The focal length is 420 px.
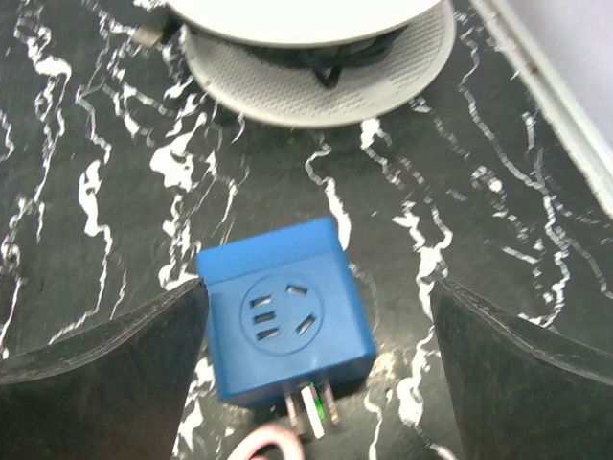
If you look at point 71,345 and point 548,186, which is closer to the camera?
point 71,345

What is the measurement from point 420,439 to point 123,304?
165 mm

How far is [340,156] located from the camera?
0.26m

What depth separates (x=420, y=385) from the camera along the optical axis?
194 millimetres

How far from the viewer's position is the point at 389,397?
19.3cm

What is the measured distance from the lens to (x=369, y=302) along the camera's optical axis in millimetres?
214

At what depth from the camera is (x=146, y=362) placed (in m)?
0.10

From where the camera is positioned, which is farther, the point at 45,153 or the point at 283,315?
the point at 45,153

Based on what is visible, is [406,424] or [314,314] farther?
[406,424]

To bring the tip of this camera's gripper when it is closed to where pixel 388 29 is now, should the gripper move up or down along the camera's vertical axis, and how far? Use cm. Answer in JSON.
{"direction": "up", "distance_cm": 12.3}

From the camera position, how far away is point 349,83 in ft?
0.90

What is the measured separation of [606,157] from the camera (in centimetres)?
25.9

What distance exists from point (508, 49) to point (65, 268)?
1.046 ft

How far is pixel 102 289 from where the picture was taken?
0.754 ft

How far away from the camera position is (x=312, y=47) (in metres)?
0.23

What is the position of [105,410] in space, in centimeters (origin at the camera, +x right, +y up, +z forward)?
(-3.9, -3.5, 8.1)

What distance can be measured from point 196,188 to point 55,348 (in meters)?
0.17

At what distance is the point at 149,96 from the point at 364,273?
195mm

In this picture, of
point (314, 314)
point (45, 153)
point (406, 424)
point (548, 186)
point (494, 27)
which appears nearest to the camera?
point (314, 314)

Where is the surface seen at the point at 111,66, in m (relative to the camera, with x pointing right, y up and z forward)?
(-0.143, 0.120, 0.310)

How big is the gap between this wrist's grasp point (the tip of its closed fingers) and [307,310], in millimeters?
11

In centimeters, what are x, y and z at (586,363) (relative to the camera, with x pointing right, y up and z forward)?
(5.0, -2.4, 7.2)

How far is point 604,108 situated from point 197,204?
27.8 cm

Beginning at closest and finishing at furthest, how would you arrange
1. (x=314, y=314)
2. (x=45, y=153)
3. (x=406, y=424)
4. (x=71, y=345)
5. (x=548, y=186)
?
(x=71, y=345), (x=314, y=314), (x=406, y=424), (x=548, y=186), (x=45, y=153)

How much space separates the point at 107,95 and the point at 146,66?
0.04 metres

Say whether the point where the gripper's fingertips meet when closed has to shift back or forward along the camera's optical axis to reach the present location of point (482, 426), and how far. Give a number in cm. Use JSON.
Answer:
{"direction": "back", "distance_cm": 5.0}

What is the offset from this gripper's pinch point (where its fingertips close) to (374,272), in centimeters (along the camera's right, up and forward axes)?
(3.2, -0.2, 7.2)
